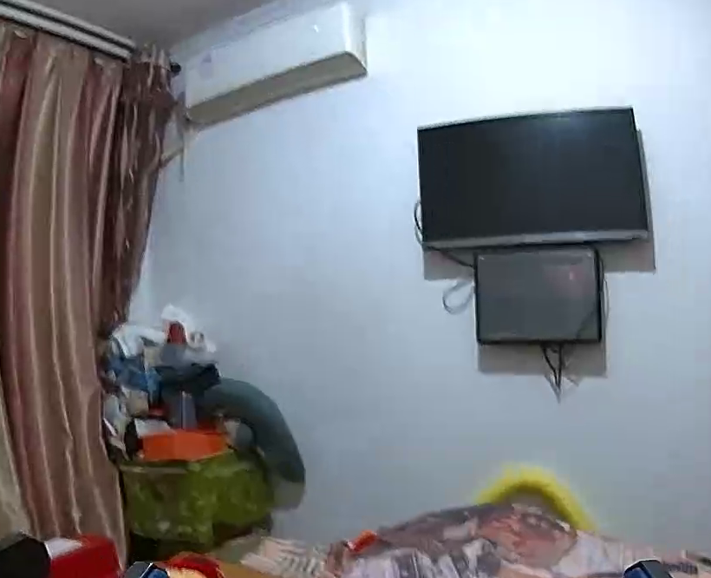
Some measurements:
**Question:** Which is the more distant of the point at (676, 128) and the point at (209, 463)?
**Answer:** the point at (209, 463)

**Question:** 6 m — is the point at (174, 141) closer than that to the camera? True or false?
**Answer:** true

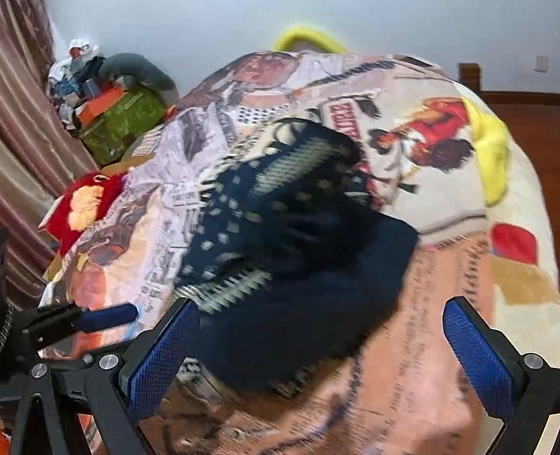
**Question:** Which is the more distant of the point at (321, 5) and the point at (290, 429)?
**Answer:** the point at (321, 5)

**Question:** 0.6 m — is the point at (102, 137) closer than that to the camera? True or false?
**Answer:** false

